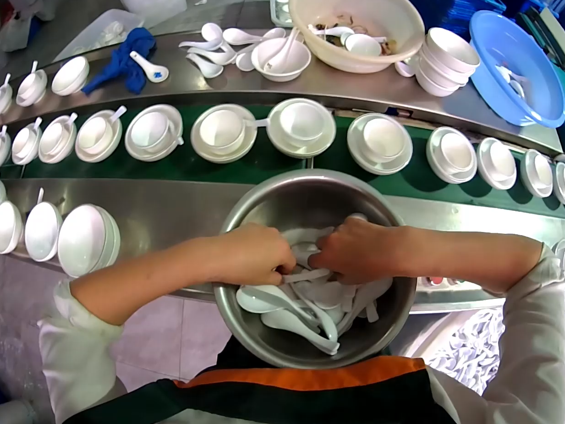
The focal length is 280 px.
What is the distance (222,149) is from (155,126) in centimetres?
17.1

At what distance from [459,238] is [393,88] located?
0.400 m

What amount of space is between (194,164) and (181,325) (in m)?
1.009

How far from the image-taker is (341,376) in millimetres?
242

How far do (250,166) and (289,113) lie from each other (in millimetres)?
135

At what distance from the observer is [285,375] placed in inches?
9.85

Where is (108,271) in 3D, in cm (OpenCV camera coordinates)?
(-17.8, 6.1, 24.5)

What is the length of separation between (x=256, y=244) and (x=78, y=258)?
0.317m

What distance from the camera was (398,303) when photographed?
1.086 feet

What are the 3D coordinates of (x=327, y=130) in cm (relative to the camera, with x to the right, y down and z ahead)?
(7.8, -14.0, 46.9)

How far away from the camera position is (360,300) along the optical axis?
35.9cm

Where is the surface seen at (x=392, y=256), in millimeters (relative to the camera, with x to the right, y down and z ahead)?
(109, 43, 263)

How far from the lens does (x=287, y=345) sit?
1.138ft

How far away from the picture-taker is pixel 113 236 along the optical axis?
38.4cm

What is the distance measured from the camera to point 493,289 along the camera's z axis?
0.242 meters

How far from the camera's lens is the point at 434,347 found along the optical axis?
54.6cm

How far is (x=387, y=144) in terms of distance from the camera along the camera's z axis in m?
0.485

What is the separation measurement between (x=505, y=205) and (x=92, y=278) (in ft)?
2.473
